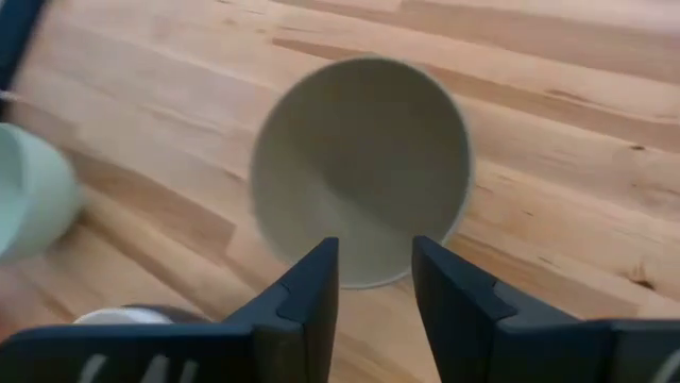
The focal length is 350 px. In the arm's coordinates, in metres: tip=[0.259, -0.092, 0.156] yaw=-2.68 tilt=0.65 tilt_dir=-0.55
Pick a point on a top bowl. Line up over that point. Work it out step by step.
Top bowl: at (362, 169)
Going straight down, the gripper lands at: (443, 252)
Offset right in the image ≈ -0.063 m
Offset up in the image ≈ 0.069 m
Image right, in the arm's axes = (cos(yaw), sin(yaw)) = (cos(-2.68), sin(-2.68)) = (-0.895, -0.445)
Image up, in the arm's axes = (-sin(yaw), cos(yaw)) = (0.445, -0.895)
Move = offset right · image right + offset up · image up = -0.063 · (-0.895, -0.445) + 0.069 · (0.445, -0.895) = (0.087, -0.034) m
Goal = tip + move = (0.259, -0.092) + (0.087, -0.034) = (0.346, -0.126) m
Distance to move = √(0.087² + (-0.034)²) = 0.093 m
Lined up to begin with (within 0.02 m)? 0.093 ≥ 0.02, so no
